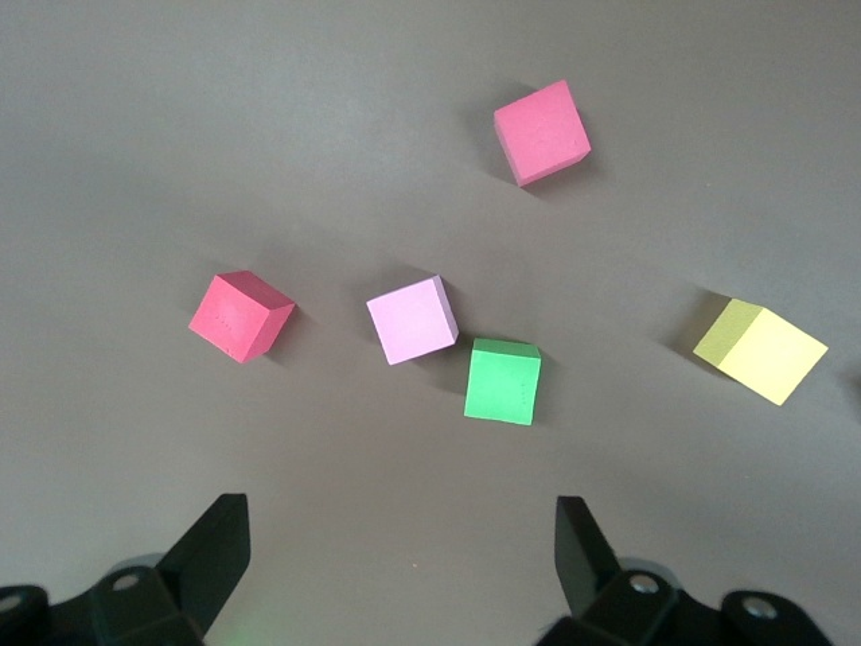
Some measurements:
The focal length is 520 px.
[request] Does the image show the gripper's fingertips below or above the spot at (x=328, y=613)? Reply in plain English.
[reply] In the image, the gripper's fingertips are above the spot at (x=328, y=613).
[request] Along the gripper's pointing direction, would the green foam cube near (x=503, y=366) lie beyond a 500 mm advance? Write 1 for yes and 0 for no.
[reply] 0
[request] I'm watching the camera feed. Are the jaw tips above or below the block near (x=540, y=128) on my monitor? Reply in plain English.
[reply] In the 2D image, the jaw tips are below the block near (x=540, y=128).
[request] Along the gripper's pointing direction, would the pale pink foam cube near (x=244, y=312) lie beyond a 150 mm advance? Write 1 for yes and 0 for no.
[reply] 1
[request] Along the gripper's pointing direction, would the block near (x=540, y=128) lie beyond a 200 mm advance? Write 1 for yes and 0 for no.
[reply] 1
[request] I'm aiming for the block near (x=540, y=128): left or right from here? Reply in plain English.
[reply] The block near (x=540, y=128) lies to the gripper's right.
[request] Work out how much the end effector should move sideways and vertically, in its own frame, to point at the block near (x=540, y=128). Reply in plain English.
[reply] In the gripper's own frame, pointing the fingers straight at the block near (x=540, y=128) calls for a shift of 94 mm right and 200 mm up.
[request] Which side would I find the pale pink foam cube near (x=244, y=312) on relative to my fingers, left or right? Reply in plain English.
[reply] With the gripper as reference, the pale pink foam cube near (x=244, y=312) sits to the left.
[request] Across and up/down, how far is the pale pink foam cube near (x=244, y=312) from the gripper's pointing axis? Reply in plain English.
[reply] To line the gripper up with the pale pink foam cube near (x=244, y=312) in its own frame, it should move 165 mm left and 49 mm up.
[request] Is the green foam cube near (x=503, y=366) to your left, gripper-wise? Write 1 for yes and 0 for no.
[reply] 0
